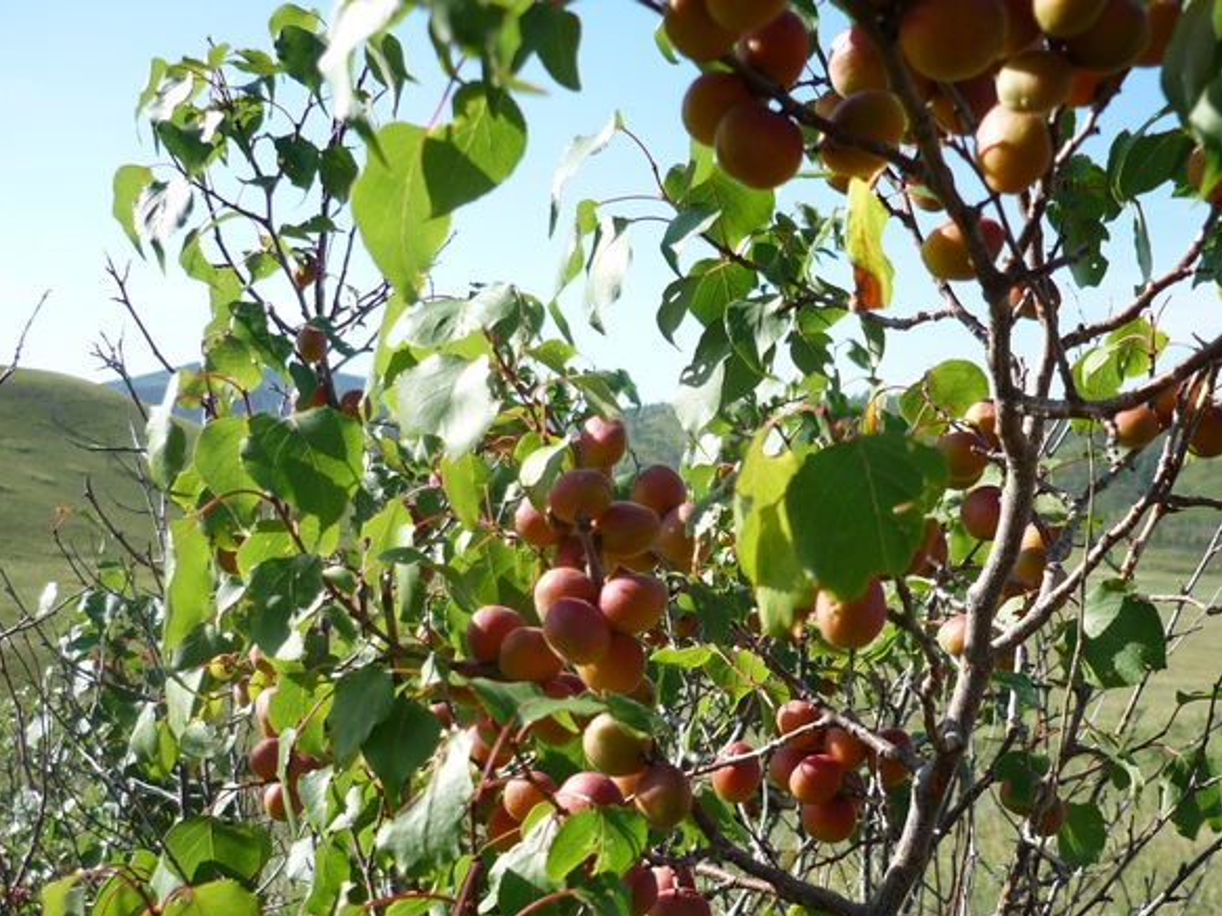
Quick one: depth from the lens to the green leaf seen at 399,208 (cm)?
33.4
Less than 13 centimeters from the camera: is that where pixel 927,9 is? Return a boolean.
False
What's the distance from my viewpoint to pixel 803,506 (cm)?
32.8
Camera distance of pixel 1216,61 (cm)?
29.1
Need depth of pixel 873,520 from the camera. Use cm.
32.6
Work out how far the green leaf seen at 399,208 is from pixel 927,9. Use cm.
14.0
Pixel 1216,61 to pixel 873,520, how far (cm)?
12.9
